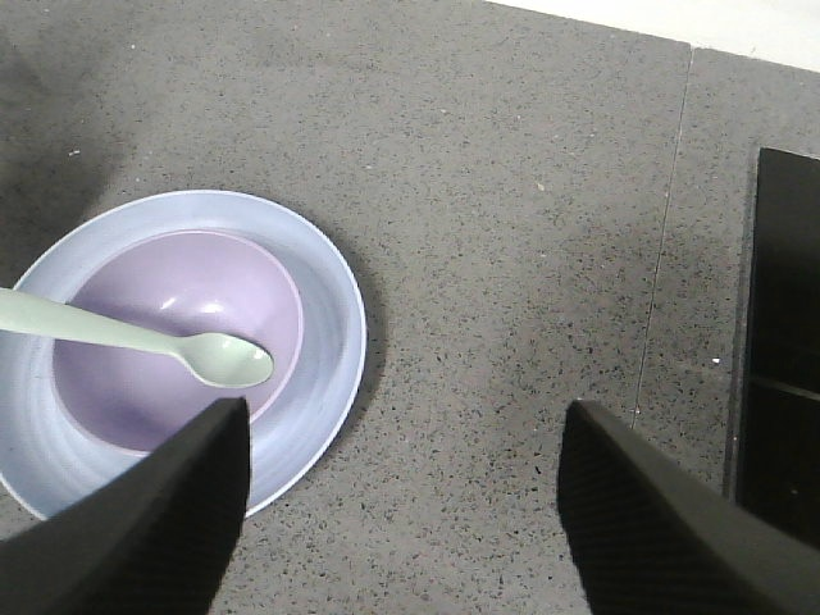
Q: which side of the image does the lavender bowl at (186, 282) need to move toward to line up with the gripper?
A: right
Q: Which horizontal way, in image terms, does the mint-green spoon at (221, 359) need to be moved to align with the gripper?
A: right
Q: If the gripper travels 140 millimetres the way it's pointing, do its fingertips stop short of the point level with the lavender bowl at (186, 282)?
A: Yes
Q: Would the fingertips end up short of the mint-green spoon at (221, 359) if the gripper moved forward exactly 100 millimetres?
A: Yes
